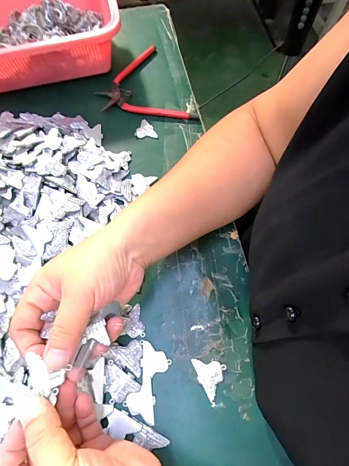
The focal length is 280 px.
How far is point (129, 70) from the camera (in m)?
0.399
